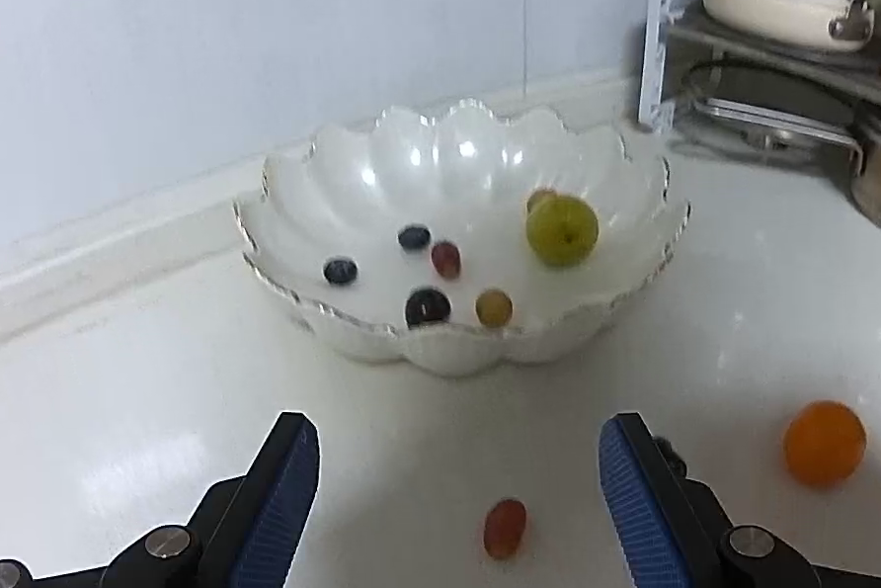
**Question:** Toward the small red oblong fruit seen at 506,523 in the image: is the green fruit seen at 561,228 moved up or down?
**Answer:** down

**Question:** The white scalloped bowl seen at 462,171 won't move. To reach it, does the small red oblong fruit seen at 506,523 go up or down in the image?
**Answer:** up

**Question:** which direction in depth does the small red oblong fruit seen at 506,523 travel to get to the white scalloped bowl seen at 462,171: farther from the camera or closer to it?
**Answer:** farther

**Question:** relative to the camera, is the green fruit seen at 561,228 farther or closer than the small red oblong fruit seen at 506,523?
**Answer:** farther

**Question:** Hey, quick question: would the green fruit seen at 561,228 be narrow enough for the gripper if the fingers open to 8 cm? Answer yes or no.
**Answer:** yes

